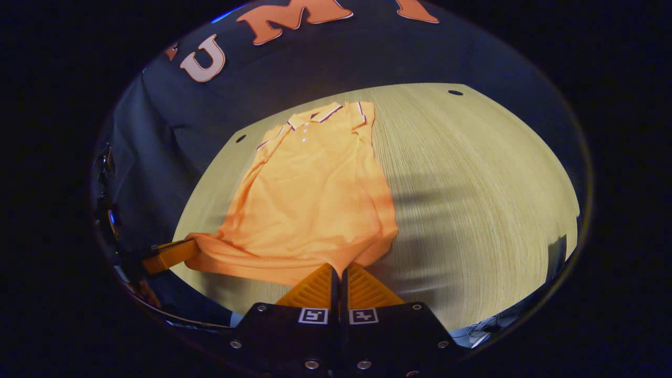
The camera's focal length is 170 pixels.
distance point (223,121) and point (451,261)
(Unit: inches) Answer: 38.5 inches
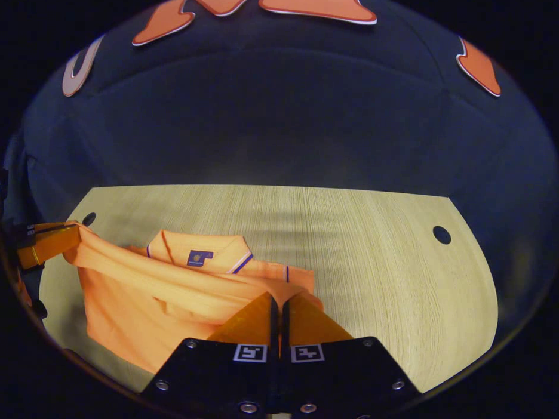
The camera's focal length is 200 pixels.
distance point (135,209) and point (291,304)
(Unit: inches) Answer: 15.5 inches
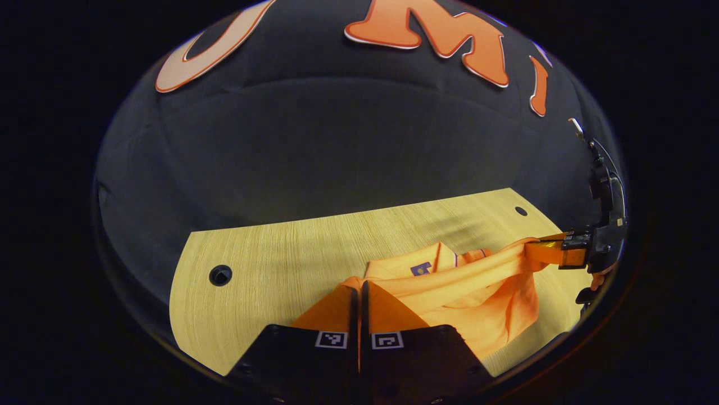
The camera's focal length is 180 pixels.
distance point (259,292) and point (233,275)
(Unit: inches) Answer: 2.8 inches
